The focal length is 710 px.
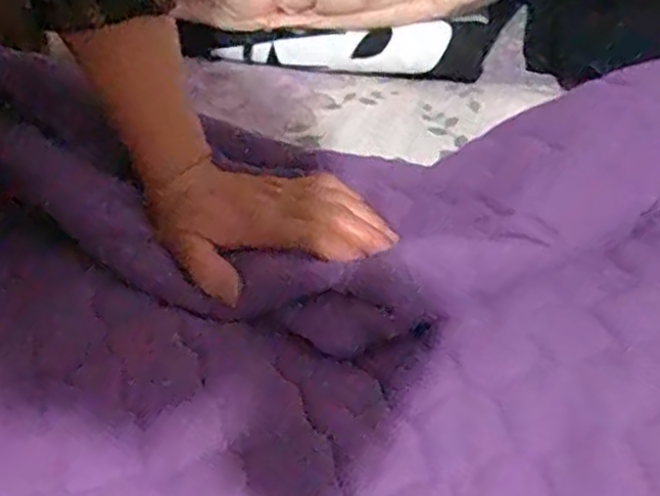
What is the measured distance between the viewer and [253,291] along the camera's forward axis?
0.421 metres

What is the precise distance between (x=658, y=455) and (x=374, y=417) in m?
0.125

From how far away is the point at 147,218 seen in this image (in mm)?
455

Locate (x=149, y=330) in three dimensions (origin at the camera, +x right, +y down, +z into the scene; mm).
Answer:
(-108, 50, 407)

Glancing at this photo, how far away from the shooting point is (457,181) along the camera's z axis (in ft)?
1.421

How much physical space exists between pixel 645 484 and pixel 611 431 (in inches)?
1.14

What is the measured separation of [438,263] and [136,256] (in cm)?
19.0

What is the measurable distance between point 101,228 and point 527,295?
0.260 metres

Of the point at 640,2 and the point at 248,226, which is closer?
the point at 248,226

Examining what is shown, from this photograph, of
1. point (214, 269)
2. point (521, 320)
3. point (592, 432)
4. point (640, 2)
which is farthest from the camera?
point (640, 2)

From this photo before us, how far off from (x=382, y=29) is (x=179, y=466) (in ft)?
1.401

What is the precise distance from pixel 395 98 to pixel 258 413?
0.355 meters

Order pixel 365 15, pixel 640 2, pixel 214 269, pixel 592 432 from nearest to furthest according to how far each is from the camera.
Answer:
pixel 592 432
pixel 214 269
pixel 365 15
pixel 640 2

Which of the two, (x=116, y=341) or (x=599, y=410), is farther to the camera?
(x=116, y=341)

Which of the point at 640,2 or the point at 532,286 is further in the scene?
the point at 640,2

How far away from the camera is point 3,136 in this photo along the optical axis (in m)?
0.440

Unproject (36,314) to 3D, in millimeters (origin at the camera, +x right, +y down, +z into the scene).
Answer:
(-176, 40, 404)

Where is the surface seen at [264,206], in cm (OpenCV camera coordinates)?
(-4.4, -2.6, 45.6)

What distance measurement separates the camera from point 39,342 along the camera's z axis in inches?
15.37

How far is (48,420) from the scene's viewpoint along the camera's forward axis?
35.0 cm

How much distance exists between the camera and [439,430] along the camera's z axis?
13.45 inches

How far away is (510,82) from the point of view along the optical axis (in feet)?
2.048

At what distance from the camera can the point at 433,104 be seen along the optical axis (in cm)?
61.4
